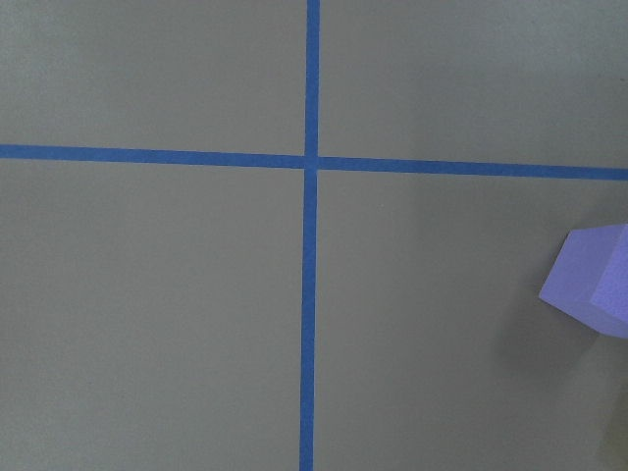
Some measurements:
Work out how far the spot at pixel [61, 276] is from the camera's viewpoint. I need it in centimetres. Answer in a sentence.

The z-distance from the camera to the spot at pixel [61, 276] is 32.6 centimeters.

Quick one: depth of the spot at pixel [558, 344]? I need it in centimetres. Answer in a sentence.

The z-distance from the camera to the spot at pixel [558, 344] is 35.7 centimeters.

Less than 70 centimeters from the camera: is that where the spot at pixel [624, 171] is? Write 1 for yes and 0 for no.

1

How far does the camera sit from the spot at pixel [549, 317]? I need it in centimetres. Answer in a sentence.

In camera coordinates, the spot at pixel [549, 317] has a depth of 35.8 centimeters.

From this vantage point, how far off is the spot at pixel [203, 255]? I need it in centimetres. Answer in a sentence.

The spot at pixel [203, 255] lies at roughly 33.6 centimeters from the camera.

